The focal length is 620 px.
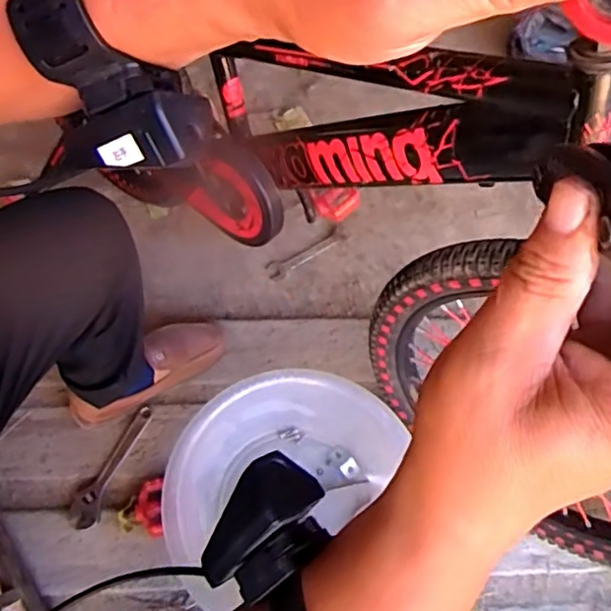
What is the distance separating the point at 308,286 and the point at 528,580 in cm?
57.8

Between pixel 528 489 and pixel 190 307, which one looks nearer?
pixel 528 489

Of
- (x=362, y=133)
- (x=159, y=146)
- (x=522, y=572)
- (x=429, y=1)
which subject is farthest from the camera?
(x=522, y=572)

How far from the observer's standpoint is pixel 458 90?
0.52 meters

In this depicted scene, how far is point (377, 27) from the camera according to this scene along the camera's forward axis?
184 mm

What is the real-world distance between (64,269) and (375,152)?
33.4cm

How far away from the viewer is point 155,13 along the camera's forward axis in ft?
0.77

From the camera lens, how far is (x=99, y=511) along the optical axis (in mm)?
873

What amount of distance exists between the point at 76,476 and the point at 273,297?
43.2 cm

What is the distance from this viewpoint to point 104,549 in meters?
0.85

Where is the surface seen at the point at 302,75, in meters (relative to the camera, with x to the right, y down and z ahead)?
(-0.008, -0.500, 1.354)

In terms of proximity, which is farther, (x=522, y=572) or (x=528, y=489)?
(x=522, y=572)

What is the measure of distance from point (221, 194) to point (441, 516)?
0.69 metres

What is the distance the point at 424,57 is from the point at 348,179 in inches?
7.30

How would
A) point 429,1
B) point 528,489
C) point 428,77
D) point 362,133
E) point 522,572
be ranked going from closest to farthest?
point 429,1, point 528,489, point 428,77, point 362,133, point 522,572

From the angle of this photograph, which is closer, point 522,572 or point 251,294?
point 522,572

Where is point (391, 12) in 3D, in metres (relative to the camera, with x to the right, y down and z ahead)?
(0.025, -0.084, 0.179)

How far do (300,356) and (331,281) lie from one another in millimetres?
176

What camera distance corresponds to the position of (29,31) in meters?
0.25

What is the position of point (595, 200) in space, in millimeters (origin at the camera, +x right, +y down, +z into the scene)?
(84, -31, 181)

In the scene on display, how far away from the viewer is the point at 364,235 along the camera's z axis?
1174 mm

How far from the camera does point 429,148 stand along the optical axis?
1.921 feet

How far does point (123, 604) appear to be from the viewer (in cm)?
83.1
